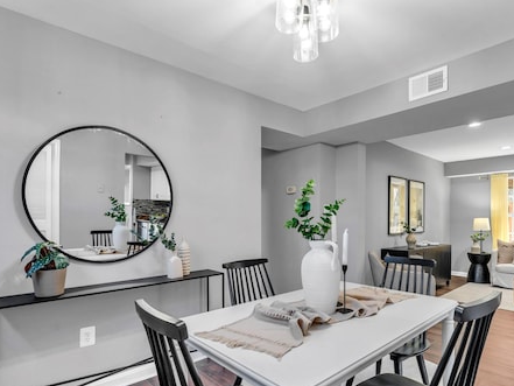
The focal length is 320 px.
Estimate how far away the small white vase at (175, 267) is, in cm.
242.6
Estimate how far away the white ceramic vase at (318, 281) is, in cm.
155.6
